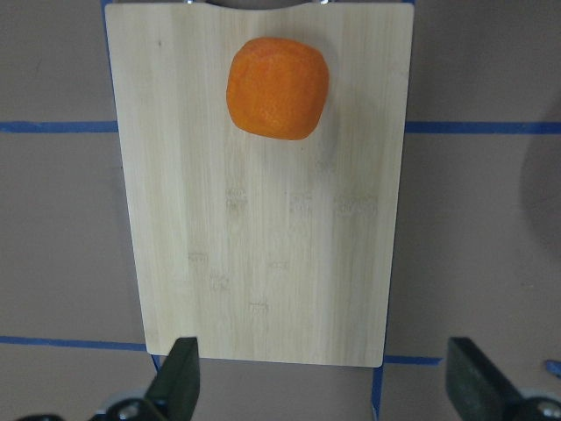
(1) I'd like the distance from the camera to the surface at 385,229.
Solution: About 36.1cm.
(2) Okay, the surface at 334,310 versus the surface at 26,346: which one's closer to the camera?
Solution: The surface at 334,310.
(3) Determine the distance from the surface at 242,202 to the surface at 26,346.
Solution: About 31.1cm.
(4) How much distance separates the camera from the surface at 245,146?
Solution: About 34.5cm.
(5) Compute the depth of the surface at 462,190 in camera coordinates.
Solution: About 35.6cm.
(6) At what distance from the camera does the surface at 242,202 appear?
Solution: About 36.1cm.
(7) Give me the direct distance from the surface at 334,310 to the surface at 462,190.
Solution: About 16.0cm.
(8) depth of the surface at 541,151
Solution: About 34.0cm.
